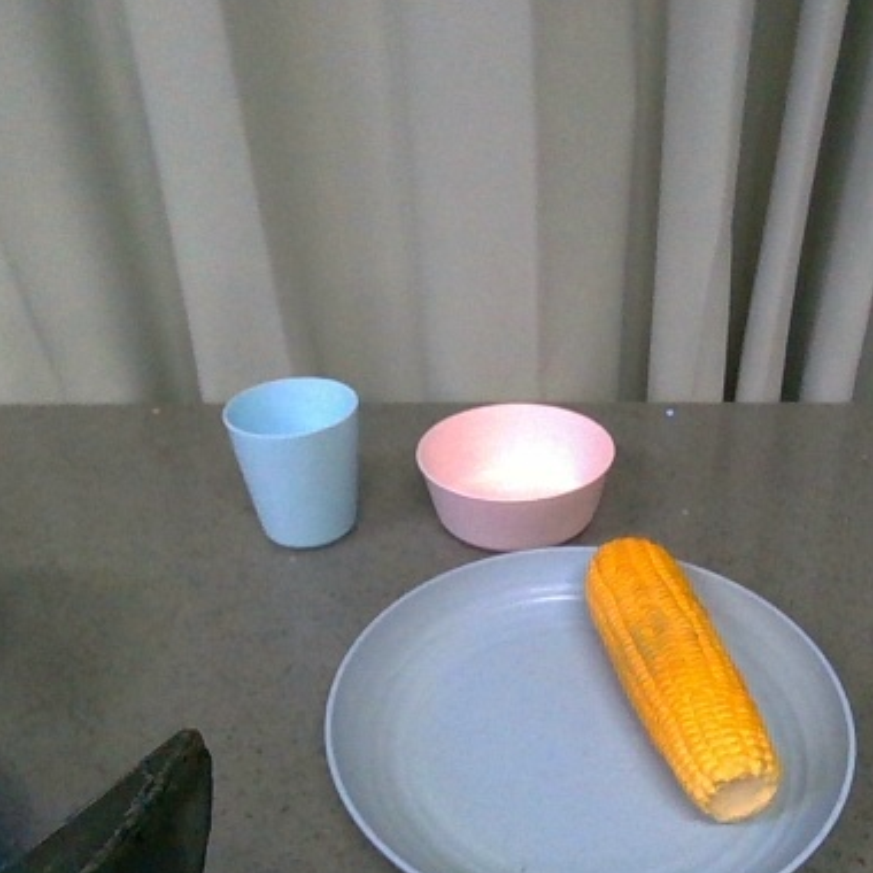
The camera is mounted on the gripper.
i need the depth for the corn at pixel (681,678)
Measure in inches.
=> Roughly 15.0 in from the viewpoint.
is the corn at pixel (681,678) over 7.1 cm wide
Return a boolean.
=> false
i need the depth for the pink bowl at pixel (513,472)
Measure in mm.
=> 607 mm, roughly.
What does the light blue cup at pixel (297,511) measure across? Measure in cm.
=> Probably around 6.6 cm.
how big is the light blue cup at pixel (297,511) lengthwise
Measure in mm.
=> Approximately 102 mm.
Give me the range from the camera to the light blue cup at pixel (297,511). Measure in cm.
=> 53.3 cm or so.
